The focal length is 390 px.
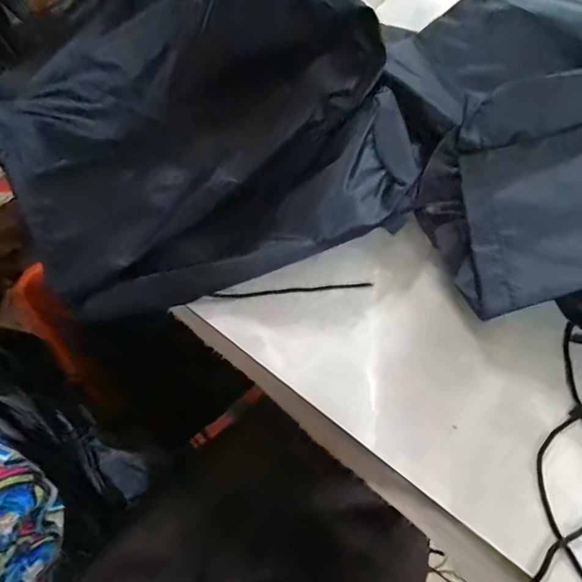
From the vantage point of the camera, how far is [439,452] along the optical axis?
0.34 metres

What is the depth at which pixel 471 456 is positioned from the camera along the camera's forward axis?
0.34m

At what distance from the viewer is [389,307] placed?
40.2 centimetres

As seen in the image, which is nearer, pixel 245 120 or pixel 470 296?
pixel 470 296

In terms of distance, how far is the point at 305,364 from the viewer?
0.38 meters

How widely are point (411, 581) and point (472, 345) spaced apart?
0.32 m

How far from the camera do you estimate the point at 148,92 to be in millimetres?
466

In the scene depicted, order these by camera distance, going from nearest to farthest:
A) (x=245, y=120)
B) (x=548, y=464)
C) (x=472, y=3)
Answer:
(x=548, y=464)
(x=245, y=120)
(x=472, y=3)

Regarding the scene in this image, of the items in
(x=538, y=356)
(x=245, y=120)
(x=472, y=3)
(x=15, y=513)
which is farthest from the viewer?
(x=472, y=3)

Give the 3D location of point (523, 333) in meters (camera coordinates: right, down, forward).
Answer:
(0.222, 0.041, 0.373)

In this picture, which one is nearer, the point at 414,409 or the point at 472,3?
the point at 414,409

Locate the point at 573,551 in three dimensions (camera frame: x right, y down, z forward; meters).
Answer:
(0.217, 0.199, 0.300)

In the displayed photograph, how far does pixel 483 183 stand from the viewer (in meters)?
0.39

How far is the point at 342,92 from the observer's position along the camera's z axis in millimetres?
398

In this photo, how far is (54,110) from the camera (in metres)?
0.46

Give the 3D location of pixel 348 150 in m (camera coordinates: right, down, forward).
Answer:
(0.055, -0.135, 0.374)

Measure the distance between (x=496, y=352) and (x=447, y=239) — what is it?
119 millimetres

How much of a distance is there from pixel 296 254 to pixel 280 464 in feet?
1.07

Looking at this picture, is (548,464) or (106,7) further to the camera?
(106,7)

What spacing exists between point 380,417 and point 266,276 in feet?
0.58

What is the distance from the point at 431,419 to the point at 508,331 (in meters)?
0.12

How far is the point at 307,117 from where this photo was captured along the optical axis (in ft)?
1.34

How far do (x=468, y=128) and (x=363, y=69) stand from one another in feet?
0.39
